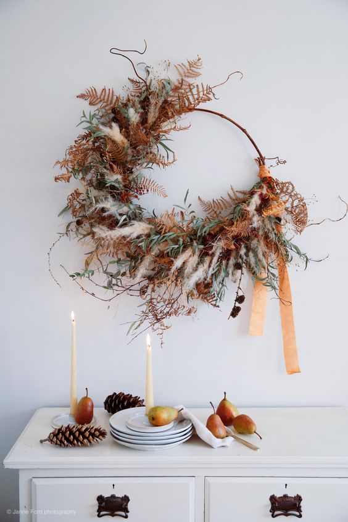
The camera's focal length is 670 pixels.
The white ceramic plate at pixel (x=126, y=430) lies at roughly 68.3 inches from the camera.
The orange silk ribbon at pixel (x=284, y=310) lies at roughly 79.6 inches from the camera.
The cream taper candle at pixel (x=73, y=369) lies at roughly 73.2 inches from the camera.
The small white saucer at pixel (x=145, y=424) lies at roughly 69.9 inches from the camera.
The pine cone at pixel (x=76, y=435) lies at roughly 68.2 inches from the camera.
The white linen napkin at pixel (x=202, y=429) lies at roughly 69.6 inches from the camera.
